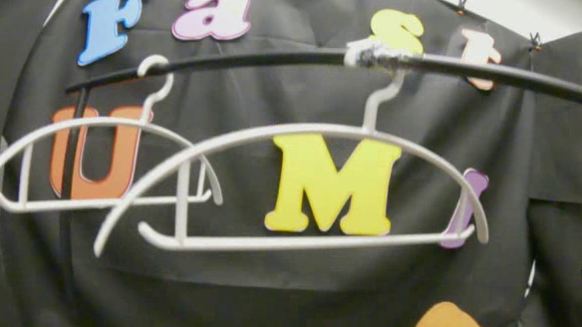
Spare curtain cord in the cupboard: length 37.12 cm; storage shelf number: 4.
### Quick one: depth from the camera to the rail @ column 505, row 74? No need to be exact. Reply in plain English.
Estimated at 8 inches.

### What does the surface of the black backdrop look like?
It is plain black with soft creases and folds.

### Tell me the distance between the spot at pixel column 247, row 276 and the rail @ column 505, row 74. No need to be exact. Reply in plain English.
That's roughly 27 inches.

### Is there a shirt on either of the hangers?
No, both are empty.

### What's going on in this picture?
Two pale plastic hangers hang from a dark rail in front of a black covering decorated with colourful letters.

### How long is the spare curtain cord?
37.12 cm

